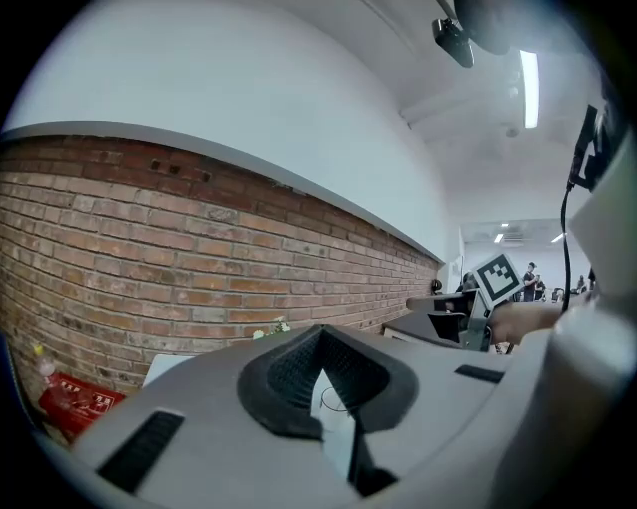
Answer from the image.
[request] State how much farther from the camera point (355, 300) is than point (295, 287). (in centimetres)
[reply] 22.6 cm
[request] Between point (245, 136) and point (402, 243), what's closest to the camera?
[reply] point (245, 136)
[request] Distance between point (185, 268) and point (291, 236) please
(in centimetres)
[reply] 40.0 cm
[request] I'm wondering how far point (355, 300) is from point (245, 136). (in centimetres)
[reply] 90.4 cm
[request] Tell me how far into the scene point (185, 268) sits, measured from the camera. (in centimetres)
[reply] 38.6 cm
[request] Estimate depth: point (195, 195). (in centimetres)
[reply] 39.5 cm
[request] How far is point (291, 236) from me, looking through this camera? (in centimetres)
[reply] 60.9 cm
